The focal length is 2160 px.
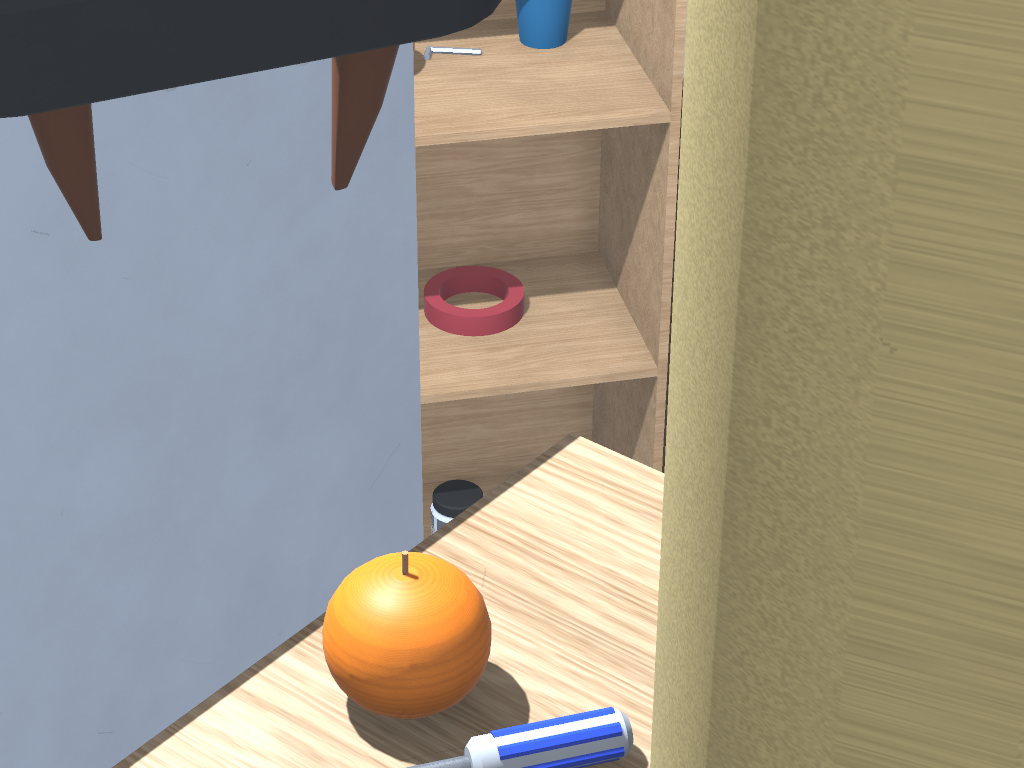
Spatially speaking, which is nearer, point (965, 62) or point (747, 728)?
point (965, 62)

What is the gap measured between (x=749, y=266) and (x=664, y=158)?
194.7 centimetres

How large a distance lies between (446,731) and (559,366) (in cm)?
142.1

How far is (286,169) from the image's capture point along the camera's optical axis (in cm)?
95.3

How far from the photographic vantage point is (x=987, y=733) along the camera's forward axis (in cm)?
21.4

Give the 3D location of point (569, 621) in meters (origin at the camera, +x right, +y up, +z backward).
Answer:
(0.024, -0.099, -0.905)

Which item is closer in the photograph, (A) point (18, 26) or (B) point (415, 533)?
(A) point (18, 26)

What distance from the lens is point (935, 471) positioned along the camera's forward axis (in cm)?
20.1

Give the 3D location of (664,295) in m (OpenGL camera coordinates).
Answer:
(0.156, 0.090, -2.209)

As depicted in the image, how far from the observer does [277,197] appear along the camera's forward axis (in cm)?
95.5

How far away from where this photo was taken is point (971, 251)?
188mm

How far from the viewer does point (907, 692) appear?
8.47 inches

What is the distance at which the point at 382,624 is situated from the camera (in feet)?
2.685

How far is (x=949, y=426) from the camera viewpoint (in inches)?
7.78

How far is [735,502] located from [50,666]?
765 millimetres

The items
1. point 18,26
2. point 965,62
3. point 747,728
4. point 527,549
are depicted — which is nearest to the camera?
point 965,62

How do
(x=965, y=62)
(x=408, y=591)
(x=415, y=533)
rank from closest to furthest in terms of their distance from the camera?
(x=965, y=62)
(x=408, y=591)
(x=415, y=533)

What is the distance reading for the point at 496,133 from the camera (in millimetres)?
2067

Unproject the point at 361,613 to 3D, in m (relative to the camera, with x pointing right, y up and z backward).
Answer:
(-0.057, -0.087, -0.823)

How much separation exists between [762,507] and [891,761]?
29mm

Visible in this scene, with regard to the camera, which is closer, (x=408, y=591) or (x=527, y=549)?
(x=408, y=591)

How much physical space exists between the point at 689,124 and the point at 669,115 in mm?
1901

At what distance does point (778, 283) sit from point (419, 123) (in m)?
1.889
